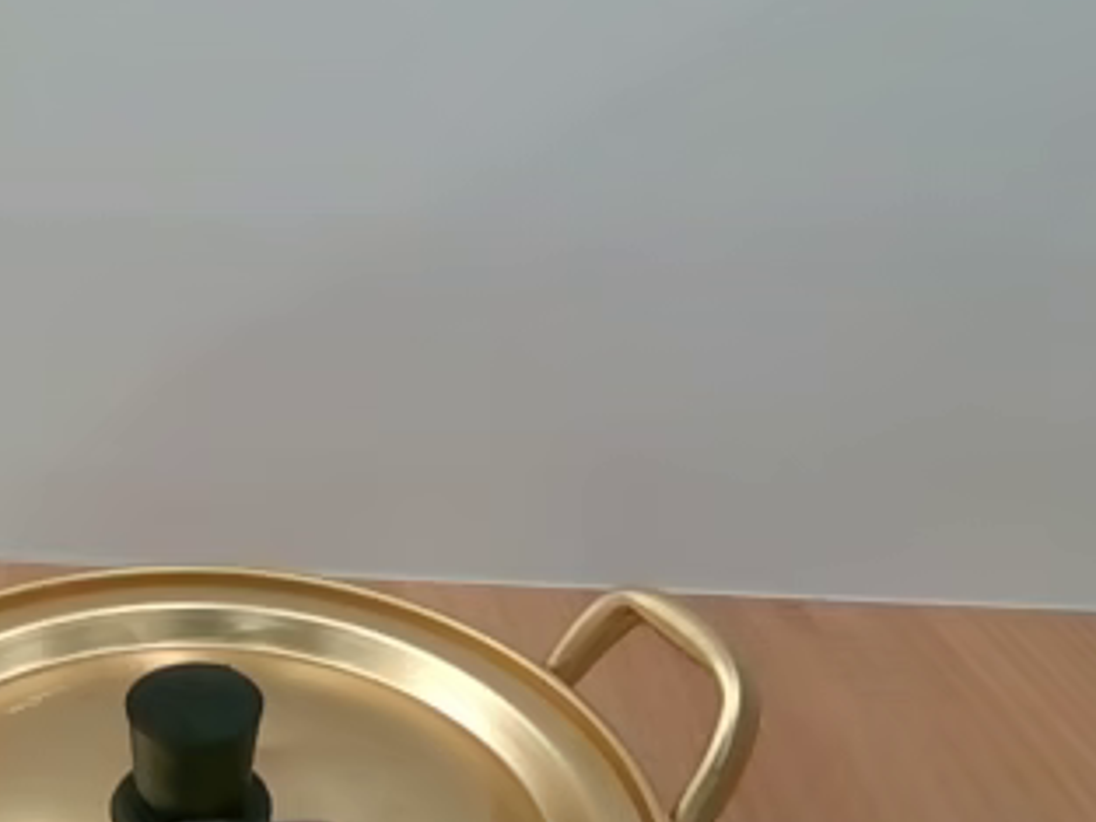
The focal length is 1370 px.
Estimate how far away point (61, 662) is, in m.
0.282
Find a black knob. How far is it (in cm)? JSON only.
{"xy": [194, 711], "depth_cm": 22.9}
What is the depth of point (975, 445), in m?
0.451
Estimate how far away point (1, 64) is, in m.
0.363
